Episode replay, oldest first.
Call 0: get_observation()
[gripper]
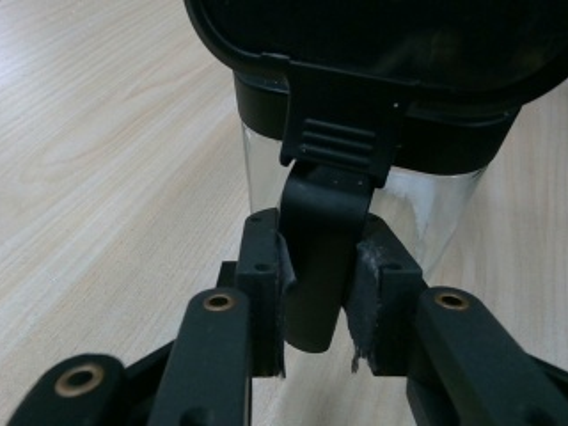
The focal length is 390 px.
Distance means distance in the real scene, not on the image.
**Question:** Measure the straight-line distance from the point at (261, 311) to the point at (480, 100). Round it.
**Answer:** 5 centimeters

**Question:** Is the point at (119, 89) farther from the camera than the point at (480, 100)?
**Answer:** Yes

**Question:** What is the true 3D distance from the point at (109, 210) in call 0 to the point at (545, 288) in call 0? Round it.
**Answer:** 19 centimeters

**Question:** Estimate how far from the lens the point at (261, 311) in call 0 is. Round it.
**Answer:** 7 centimeters

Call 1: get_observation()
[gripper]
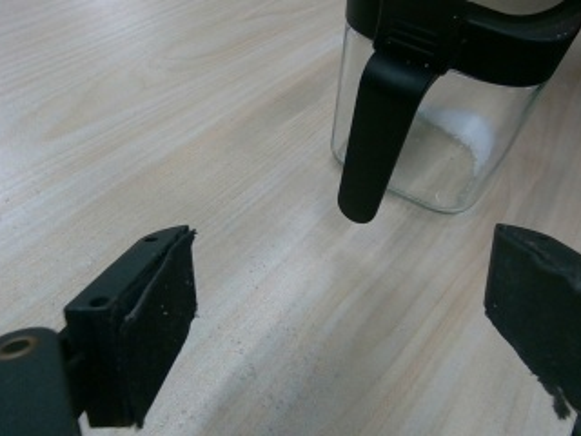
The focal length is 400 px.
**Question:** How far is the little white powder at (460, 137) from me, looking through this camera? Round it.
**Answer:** 14 centimeters

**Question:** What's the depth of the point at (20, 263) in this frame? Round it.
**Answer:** 15 centimeters

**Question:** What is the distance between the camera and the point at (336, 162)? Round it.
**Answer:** 19 centimeters

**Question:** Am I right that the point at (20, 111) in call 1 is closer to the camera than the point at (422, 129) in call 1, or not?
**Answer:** No

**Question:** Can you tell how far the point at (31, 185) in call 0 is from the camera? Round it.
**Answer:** 19 centimeters

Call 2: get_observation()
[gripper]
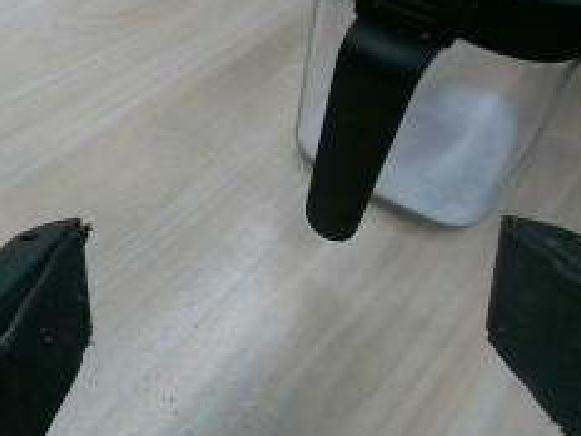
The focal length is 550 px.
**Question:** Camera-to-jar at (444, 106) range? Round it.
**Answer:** 15 centimeters

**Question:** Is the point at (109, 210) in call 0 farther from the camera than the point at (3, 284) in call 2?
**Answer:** Yes

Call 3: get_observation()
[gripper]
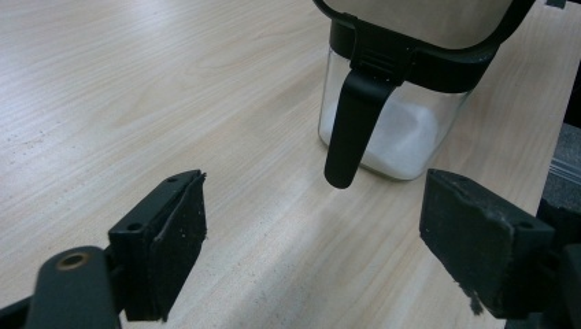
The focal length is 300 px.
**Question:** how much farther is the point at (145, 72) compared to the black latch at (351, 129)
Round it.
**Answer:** 12 centimeters

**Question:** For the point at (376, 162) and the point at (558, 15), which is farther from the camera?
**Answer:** The point at (558, 15)

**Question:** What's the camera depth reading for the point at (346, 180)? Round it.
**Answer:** 15 centimeters

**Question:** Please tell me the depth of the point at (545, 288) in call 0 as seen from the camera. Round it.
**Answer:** 15 centimeters

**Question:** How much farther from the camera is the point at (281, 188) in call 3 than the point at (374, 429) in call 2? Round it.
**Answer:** 4 centimeters

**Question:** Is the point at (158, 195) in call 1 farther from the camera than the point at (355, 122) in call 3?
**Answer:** Yes

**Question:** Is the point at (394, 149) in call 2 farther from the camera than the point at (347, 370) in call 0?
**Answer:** Yes

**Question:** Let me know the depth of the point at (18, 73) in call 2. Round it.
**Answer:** 21 centimeters

